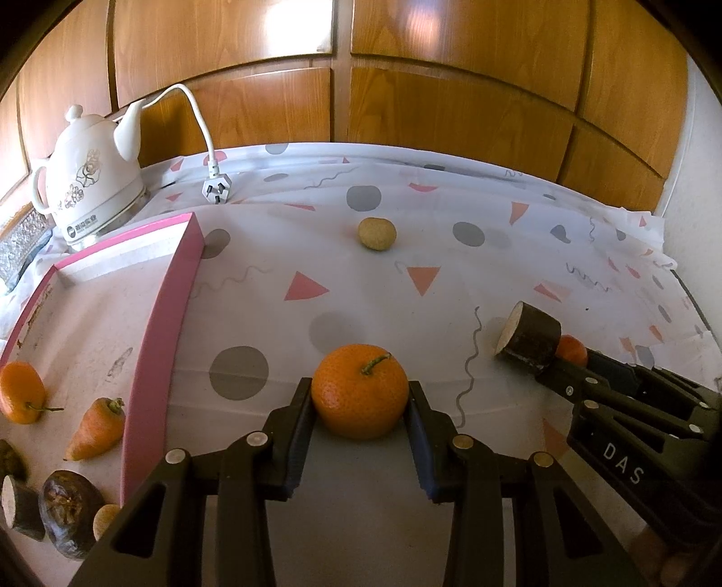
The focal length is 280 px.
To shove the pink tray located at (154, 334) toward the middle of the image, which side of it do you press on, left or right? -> left
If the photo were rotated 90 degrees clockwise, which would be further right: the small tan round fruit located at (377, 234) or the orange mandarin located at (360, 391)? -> the small tan round fruit
